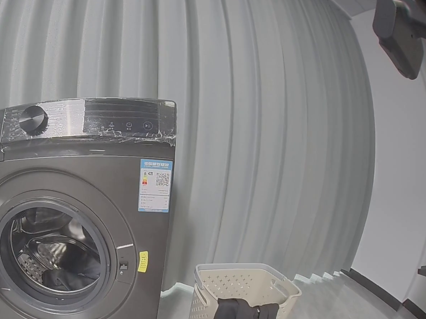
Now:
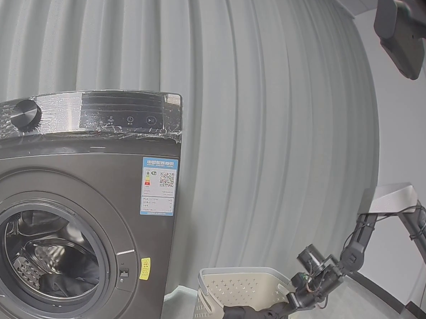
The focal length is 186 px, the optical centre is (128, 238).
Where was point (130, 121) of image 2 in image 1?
[129, 126]
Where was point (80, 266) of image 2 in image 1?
[81, 262]
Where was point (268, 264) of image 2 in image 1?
[264, 260]
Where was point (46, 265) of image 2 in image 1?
[48, 262]
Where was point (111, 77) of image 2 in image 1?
[111, 82]
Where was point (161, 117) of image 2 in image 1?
[157, 122]
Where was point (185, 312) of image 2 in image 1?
[183, 308]
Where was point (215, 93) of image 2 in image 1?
[211, 96]
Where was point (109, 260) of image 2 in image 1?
[110, 253]
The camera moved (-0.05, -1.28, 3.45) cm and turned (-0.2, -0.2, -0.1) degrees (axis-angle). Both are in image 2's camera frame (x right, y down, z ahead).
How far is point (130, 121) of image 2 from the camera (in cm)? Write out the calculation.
Match in image 1: (129, 126)
Lens distortion: too large to triangulate
Depth ~ 30.0 cm
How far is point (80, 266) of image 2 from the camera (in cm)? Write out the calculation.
Match in image 1: (81, 262)
Lens distortion: small
Without the rotation = (81, 262) rotated by (0.2, 0.2, 0.1) degrees = (82, 261)
Disparity in y = 261 - 266 = -5 px, too small to triangulate
Depth ~ 76.3 cm
